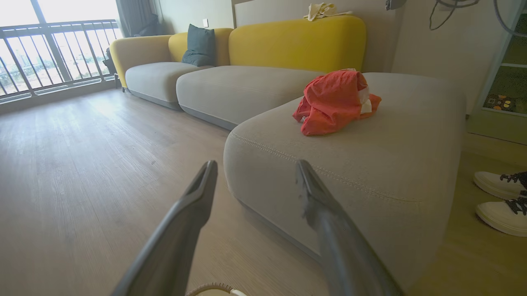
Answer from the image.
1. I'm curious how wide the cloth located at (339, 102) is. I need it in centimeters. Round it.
About 14 cm.
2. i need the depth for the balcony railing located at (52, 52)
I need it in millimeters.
About 2425 mm.
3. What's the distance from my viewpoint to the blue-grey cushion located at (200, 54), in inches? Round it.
About 73 in.
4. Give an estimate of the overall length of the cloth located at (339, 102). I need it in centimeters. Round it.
About 20 cm.
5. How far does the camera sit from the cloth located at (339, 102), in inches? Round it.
About 20 in.
